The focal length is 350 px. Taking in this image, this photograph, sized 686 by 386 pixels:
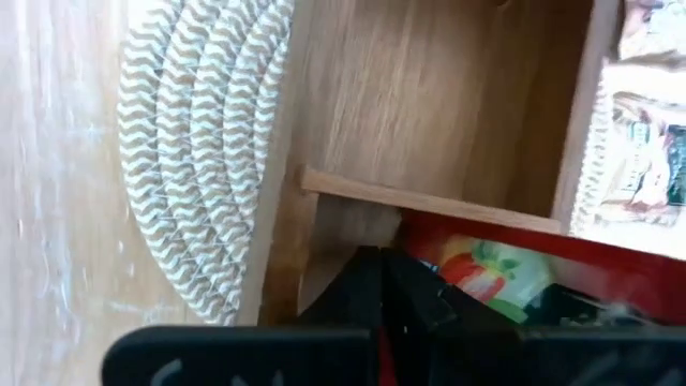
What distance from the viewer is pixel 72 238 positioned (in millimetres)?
107

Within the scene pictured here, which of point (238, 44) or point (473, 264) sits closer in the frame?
point (473, 264)

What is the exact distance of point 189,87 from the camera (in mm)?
113

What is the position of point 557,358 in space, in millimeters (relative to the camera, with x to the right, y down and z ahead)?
(22, 17, 35)

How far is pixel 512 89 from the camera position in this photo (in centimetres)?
12.1

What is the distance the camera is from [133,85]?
0.108 m

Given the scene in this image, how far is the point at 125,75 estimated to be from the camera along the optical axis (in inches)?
4.23

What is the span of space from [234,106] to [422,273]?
0.083 meters

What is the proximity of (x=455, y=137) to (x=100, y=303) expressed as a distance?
0.130 m

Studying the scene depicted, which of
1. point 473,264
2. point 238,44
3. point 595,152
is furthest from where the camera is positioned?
point 595,152

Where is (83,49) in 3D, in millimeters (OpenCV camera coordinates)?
(-79, -44, 104)

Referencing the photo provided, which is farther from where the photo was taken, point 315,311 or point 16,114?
point 16,114

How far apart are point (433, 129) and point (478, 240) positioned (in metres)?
0.040

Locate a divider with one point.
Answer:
[430, 201]

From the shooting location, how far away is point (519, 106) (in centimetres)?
12.1

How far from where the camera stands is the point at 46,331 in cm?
10.7

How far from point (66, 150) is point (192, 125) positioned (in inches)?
1.45

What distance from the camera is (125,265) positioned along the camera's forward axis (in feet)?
0.369

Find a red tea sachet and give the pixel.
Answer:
(488,267)
